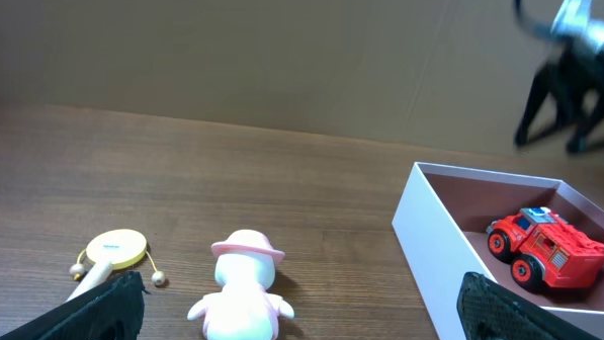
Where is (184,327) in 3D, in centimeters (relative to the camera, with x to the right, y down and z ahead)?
(-9.3, 12.5, 25.9)

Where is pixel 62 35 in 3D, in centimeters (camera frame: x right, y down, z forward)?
(-38.2, -21.4, 52.1)

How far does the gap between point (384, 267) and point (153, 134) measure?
16.16 inches

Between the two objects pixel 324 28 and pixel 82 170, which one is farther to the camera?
pixel 324 28

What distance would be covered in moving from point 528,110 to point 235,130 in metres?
0.44

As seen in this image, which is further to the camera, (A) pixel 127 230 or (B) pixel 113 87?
(B) pixel 113 87

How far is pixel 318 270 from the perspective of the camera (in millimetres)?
332

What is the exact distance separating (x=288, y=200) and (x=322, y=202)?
0.146 ft

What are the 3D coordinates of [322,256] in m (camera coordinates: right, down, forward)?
(0.022, 0.092, 0.350)

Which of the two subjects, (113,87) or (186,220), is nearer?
(186,220)

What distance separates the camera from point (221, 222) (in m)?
0.37

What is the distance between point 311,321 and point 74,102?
56.2 cm

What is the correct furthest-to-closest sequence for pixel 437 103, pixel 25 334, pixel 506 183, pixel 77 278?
pixel 437 103
pixel 506 183
pixel 77 278
pixel 25 334

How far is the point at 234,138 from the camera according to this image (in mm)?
562

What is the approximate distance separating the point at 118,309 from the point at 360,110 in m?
0.57

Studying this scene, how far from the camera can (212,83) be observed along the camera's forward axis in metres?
0.57

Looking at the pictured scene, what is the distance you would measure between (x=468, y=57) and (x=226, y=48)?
1.371ft

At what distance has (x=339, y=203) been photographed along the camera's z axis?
44.0 centimetres

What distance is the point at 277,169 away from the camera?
19.51 inches

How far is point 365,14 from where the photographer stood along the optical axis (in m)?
0.53

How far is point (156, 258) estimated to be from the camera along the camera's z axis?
0.31m

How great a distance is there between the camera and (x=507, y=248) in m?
0.36

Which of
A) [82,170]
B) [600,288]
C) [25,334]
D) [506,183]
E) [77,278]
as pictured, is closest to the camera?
[25,334]
